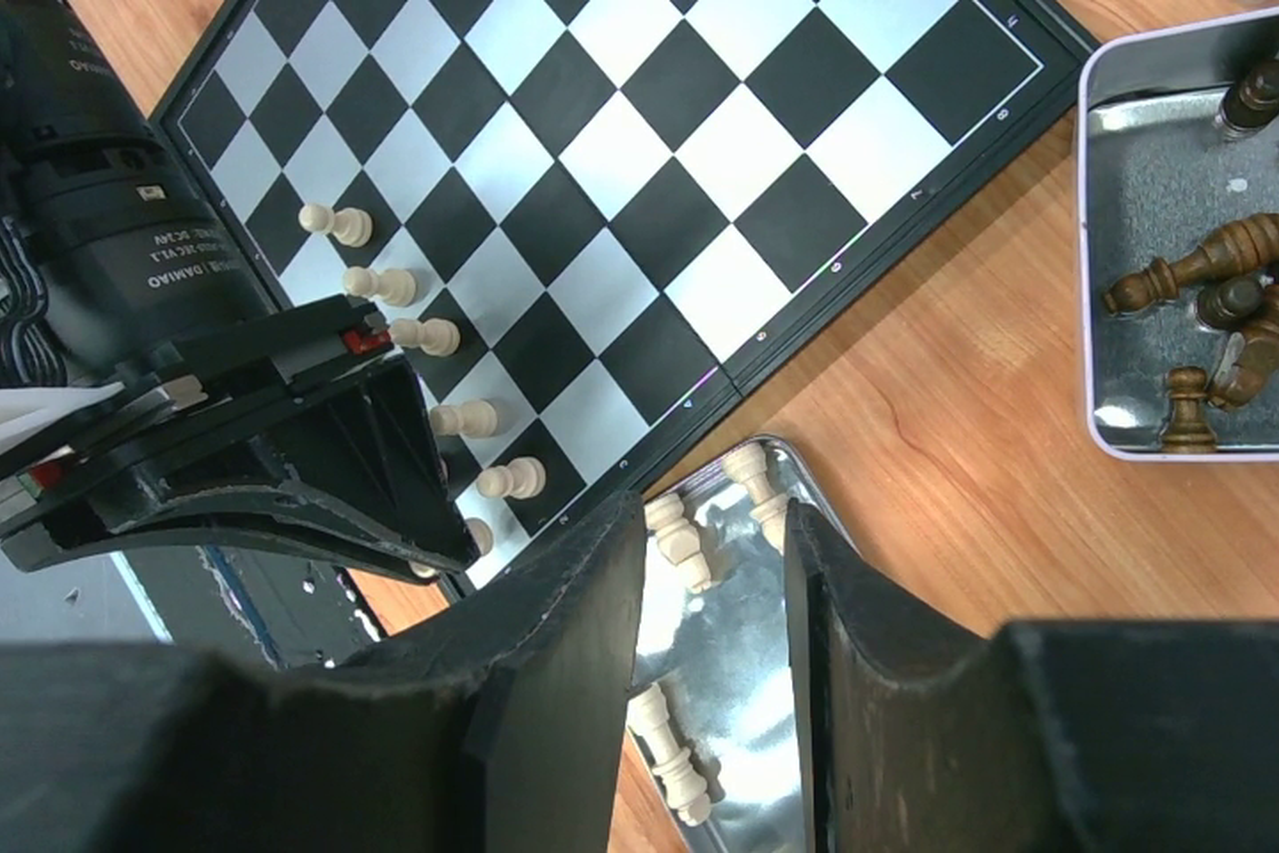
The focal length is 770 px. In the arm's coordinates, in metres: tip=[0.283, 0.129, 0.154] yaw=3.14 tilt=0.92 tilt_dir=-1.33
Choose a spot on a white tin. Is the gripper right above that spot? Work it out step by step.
White tin: at (1276, 400)
Where the gripper would land: (849, 472)
Gap right in the picture ≈ 0.135 m
Gap up in the picture ≈ 0.023 m
Picture right, in the arm's axes = (cos(yaw), sin(yaw)) = (cos(3.14), sin(3.14)) = (-1.000, 0.002)
Picture up, in the arm's axes = (-sin(yaw), cos(yaw)) = (-0.002, -1.000)
Move = gap right · picture right + gap up · picture up = 0.135 · (-1.000, 0.002) + 0.023 · (-0.002, -1.000) = (-0.135, -0.023) m
Target = tip + move = (0.283, 0.129) + (-0.135, -0.023) = (0.148, 0.106) m
Length of the move = √((-0.135)² + (-0.023)²) = 0.137 m
Lined up (within 0.02 m)? 0.137 ≥ 0.02, so no
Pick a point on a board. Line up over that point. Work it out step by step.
Board: at (707, 160)
Where the gripper would land: (849, 472)
Gap right in the picture ≈ -0.045 m
Gap up in the picture ≈ 0.114 m
Picture right, in the arm's axes = (cos(yaw), sin(yaw)) = (cos(3.14), sin(3.14)) = (-1.000, 0.002)
Picture up, in the arm's axes = (-sin(yaw), cos(yaw)) = (-0.002, -1.000)
Move = gap right · picture right + gap up · picture up = -0.045 · (-1.000, 0.002) + 0.114 · (-0.002, -1.000) = (0.045, -0.114) m
Target = tip + move = (0.283, 0.129) + (0.045, -0.114) = (0.328, 0.015) m
Length of the move = √(0.045² + (-0.114)²) = 0.123 m
Lined up before the move (within 0.02 m)? 0.123 ≥ 0.02, so no
